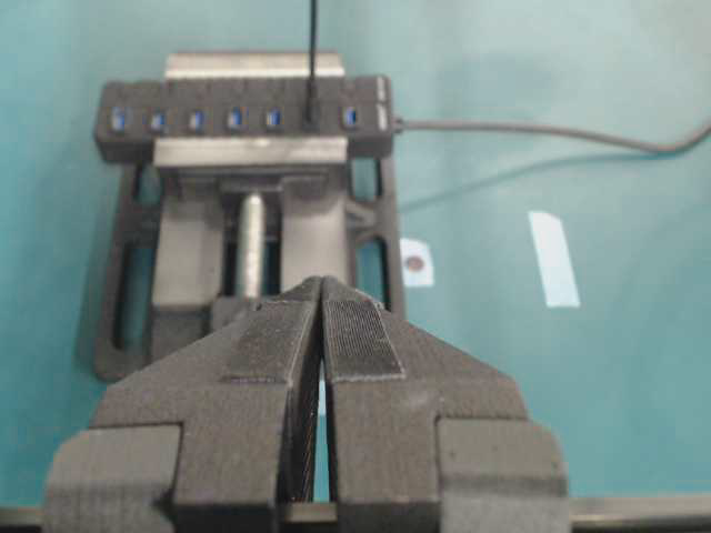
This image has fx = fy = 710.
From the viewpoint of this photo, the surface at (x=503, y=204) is 41.6 centimetres away.
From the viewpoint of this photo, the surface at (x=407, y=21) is 49.5 centimetres away.
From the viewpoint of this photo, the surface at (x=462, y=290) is 38.6 centimetres away.
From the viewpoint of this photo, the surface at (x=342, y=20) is 49.5 centimetres away.
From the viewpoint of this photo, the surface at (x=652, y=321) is 37.8 centimetres away.
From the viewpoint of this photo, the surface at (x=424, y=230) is 40.6 centimetres away.
